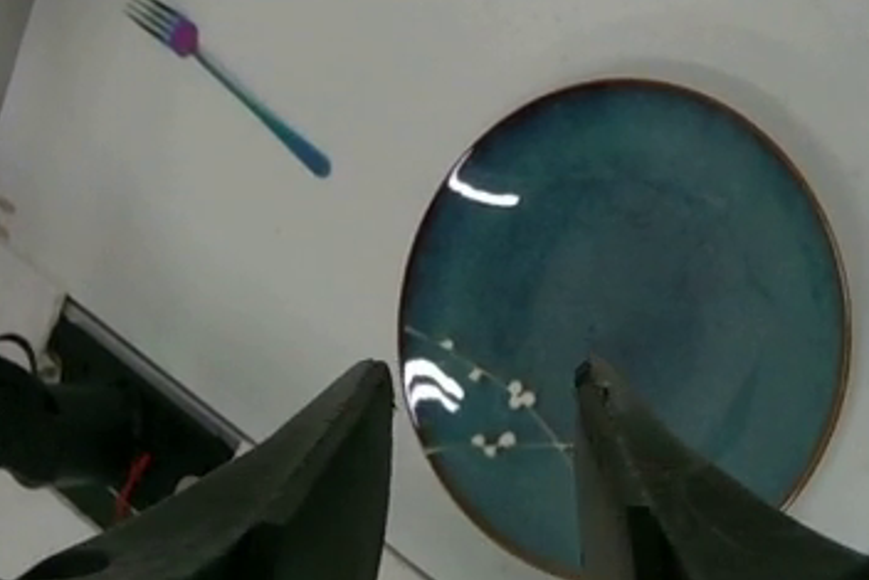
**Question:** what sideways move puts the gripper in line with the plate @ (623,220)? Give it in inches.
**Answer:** right by 2.1

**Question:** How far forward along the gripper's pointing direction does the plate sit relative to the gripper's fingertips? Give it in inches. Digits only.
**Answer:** 7.9

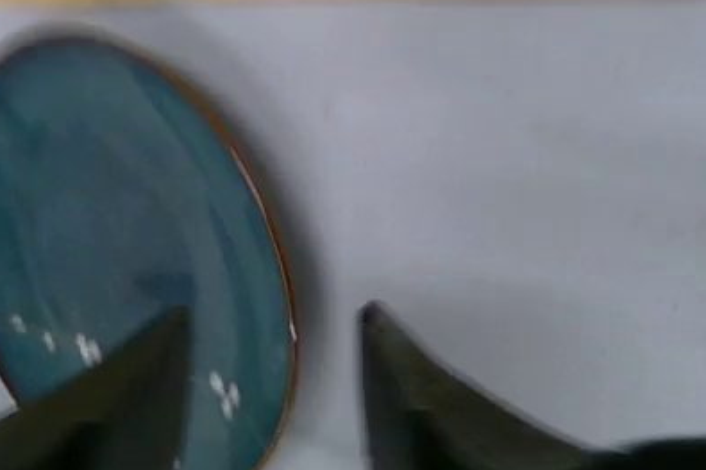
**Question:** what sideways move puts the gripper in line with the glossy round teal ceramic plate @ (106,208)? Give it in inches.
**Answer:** left by 3.1

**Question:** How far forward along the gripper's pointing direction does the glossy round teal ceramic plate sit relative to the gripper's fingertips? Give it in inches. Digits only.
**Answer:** 5.0

